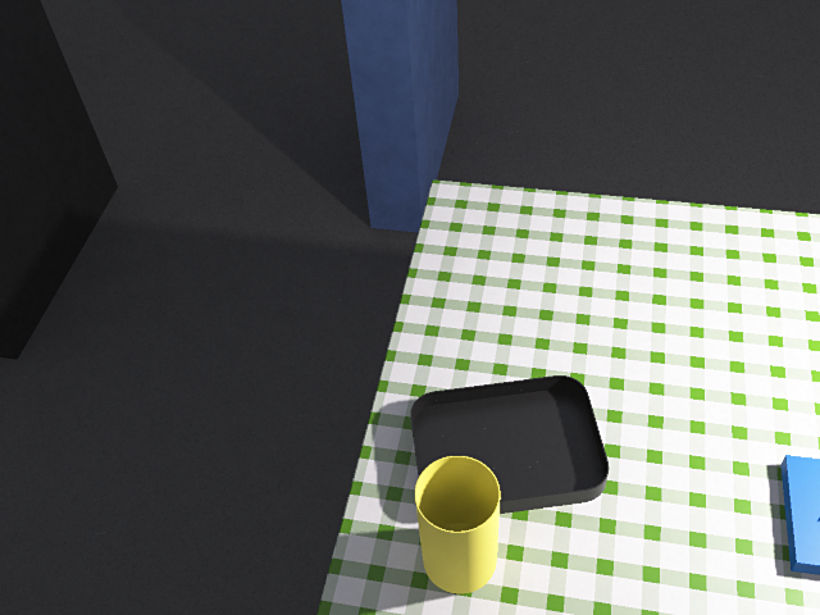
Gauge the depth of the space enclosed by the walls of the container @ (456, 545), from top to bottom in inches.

5.6 in

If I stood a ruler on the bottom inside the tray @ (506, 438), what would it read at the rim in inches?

1.1 in

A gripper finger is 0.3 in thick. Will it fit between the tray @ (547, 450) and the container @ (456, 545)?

nope

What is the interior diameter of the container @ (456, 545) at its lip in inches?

3.2 in

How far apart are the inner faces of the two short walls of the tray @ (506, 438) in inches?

8.3 in

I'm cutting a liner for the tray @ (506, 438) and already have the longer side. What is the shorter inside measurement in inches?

6.1 in

